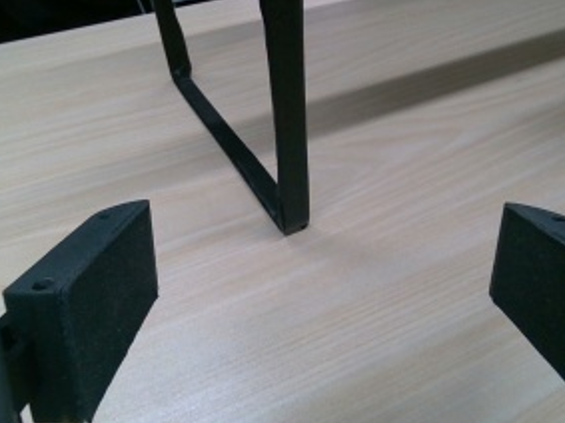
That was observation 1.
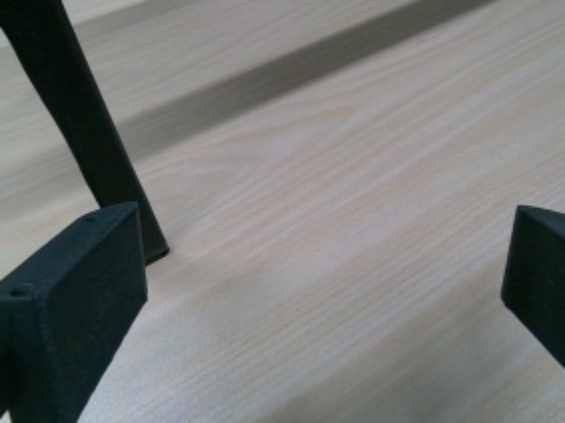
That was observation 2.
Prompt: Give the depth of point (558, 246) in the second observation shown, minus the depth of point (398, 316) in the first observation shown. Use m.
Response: -0.075

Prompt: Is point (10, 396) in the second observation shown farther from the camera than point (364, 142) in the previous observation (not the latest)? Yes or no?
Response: No

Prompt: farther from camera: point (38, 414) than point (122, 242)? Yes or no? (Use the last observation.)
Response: No

